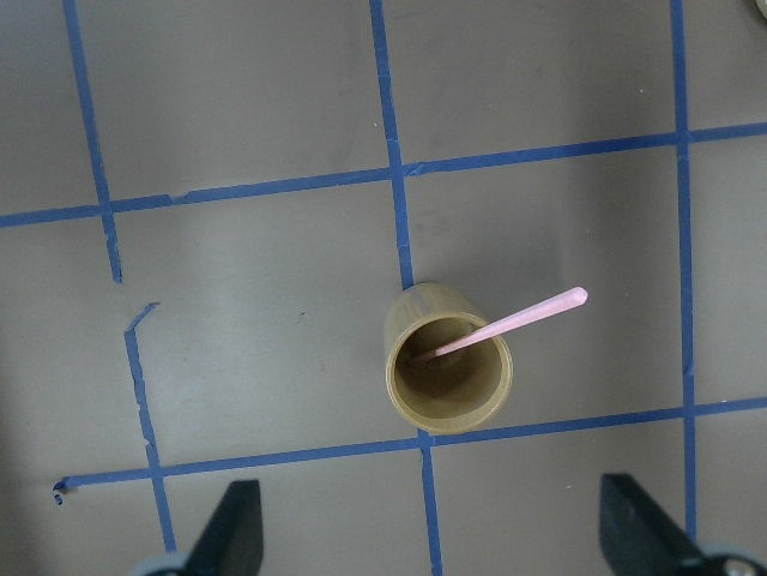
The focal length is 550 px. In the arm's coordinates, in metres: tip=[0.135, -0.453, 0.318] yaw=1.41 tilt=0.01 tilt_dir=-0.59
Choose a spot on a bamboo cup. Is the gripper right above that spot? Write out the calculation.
Bamboo cup: pixel (446, 378)
Spot straight below the gripper: (403, 315)
Gap right in the picture: about 0.034 m
Gap up in the picture: about -0.045 m
Picture right, in the arm's axes = (cos(yaw), sin(yaw)) = (cos(1.41), sin(1.41)) = (0.160, 0.987)
Picture up, in the arm's axes = (-sin(yaw), cos(yaw)) = (-0.987, 0.160)
Move = gap right * picture right + gap up * picture up = 0.034 * (0.160, 0.987) + (-0.045) * (-0.987, 0.160) = (0.050, 0.026) m
Target = tip + move = (0.135, -0.453) + (0.050, 0.026) = (0.185, -0.427) m
Length of the move = sqrt(0.050^2 + 0.026^2) = 0.056 m
Lined up (within 0.02 m)? 0.056 >= 0.02, so no
